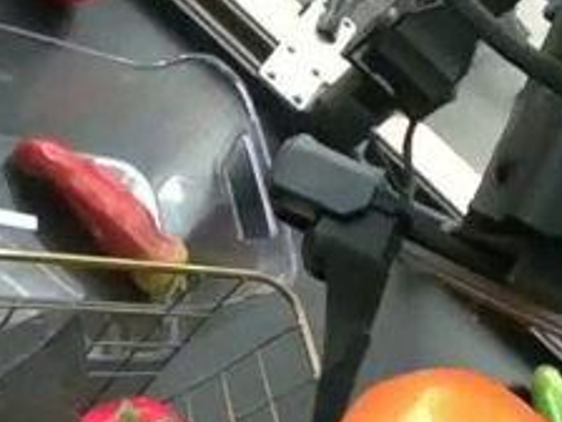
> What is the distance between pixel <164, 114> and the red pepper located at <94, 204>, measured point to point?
They're about 14.5 cm apart.
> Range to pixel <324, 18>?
79.2 cm from the camera.
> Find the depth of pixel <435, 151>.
Somewhere near 82.4 cm.
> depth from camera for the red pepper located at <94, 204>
Maybe 49.3 cm.
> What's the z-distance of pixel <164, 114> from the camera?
Its depth is about 61.8 cm.
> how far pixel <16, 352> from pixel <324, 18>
Looks like 73.4 cm.
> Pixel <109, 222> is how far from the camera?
It's about 49.2 cm away.
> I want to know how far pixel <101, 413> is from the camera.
39.0 cm.
